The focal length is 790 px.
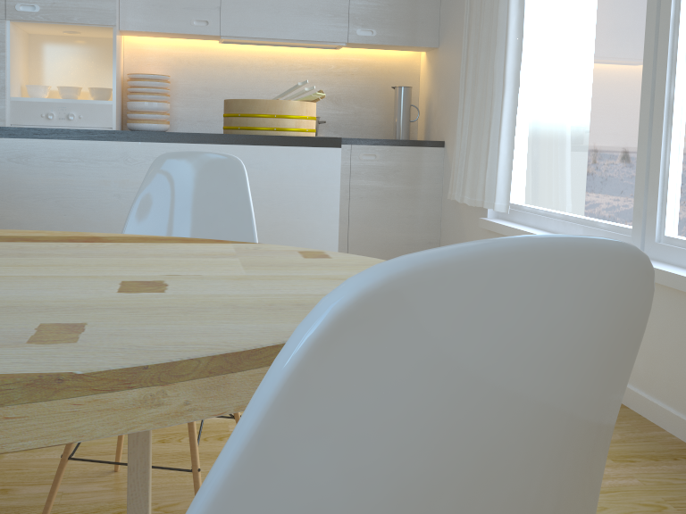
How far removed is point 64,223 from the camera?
2835 millimetres

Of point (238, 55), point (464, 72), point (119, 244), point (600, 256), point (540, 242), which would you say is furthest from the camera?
point (238, 55)

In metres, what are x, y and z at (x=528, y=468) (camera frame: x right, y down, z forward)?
(0.11, 0.12, 0.46)

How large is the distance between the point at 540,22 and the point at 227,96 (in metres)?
2.22

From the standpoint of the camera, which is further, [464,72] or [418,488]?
[464,72]

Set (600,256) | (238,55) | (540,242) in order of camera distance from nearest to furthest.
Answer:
(540,242) < (600,256) < (238,55)

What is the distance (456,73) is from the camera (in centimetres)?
471

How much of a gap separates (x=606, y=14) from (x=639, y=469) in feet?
6.07

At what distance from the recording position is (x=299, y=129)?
306 centimetres

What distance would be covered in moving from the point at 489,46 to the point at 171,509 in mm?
2850

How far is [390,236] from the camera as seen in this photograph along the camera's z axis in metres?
4.97

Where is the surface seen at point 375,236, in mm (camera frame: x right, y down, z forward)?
(203, -132, 4943)

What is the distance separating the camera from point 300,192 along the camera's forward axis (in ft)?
9.81

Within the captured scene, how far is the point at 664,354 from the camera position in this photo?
274 centimetres

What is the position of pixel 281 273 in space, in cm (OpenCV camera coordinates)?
(-10, 3, 128)

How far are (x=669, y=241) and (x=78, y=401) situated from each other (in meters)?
2.52

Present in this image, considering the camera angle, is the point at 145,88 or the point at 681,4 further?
the point at 145,88

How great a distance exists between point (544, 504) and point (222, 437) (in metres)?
2.12

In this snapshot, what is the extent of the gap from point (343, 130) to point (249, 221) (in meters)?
3.41

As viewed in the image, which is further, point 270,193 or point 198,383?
point 270,193

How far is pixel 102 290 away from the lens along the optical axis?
3.60ft

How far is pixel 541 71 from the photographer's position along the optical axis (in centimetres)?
382

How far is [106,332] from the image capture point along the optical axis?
0.87m
